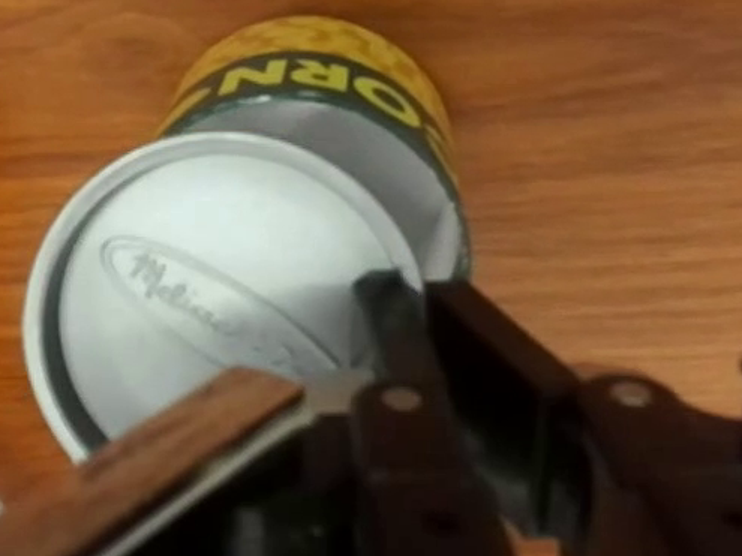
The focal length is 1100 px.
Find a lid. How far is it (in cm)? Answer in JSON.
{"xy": [213, 246], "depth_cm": 17.1}
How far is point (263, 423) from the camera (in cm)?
11.9
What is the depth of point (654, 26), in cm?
22.2
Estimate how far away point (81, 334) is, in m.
0.18
